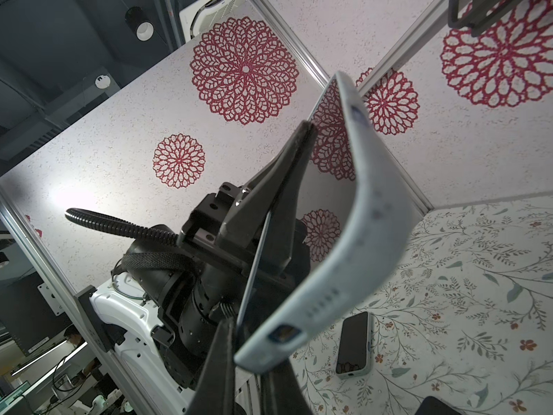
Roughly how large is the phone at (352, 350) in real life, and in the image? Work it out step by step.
True size ≈ 13.5 cm
Endpoints: (352, 376), (354, 315)
Apparent size = √((354 − 352)² + (376 − 315)²) = 61 px
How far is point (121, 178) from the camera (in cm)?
73.3
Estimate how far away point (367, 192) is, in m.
0.039
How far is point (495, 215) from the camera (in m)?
0.522
